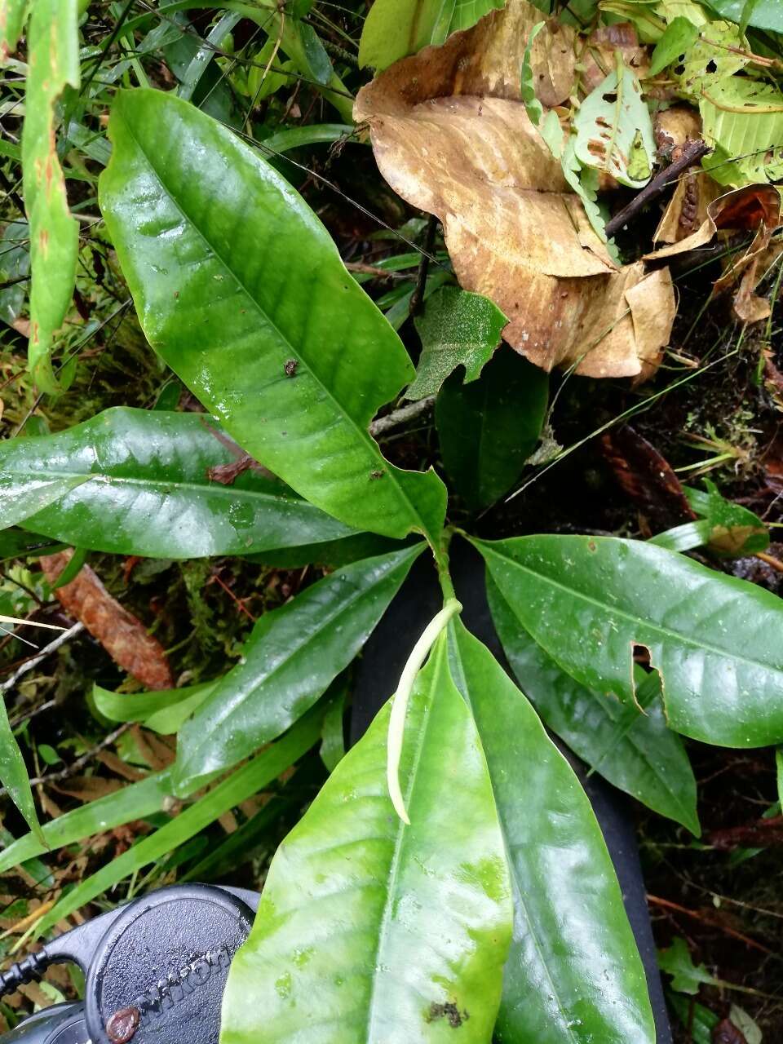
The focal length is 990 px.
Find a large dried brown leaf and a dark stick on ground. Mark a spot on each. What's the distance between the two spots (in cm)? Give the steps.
Large dried brown leaf: pixel (110, 623), depth ≈ 48.1 cm
Dark stick on ground: pixel (659, 185), depth ≈ 37.4 cm
Difference in the image plane ≈ 29.5 cm
Depth difference = 48.1 − 37.4 = 10.7 cm
Total distance = √(difference in the image plane² + depth difference²) = √(29.5² + 10.7²) = 31.4 cm
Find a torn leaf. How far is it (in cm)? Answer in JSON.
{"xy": [616, 130], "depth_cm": 38.0}
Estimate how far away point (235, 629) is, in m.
0.50
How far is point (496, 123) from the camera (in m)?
0.37
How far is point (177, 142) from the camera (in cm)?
31.0
